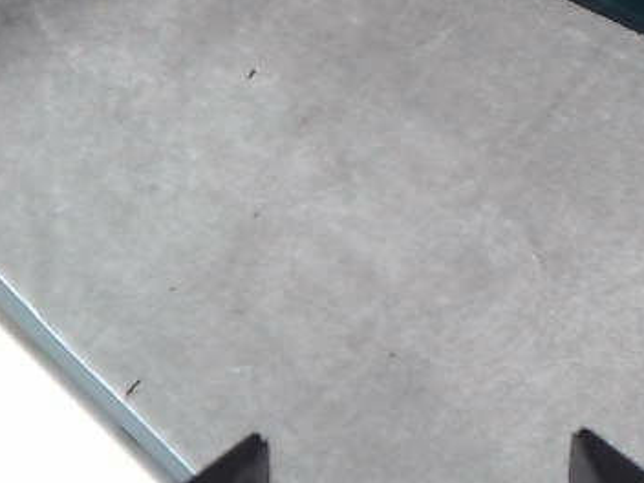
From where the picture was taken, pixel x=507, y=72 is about 351 mm away.
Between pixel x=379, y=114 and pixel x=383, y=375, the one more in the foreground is pixel x=383, y=375.
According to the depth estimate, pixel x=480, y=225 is 327 mm from the camera.
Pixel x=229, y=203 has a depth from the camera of 382 mm.
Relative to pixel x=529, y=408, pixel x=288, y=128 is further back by 93 mm.
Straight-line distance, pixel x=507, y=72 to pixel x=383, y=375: 141 mm.
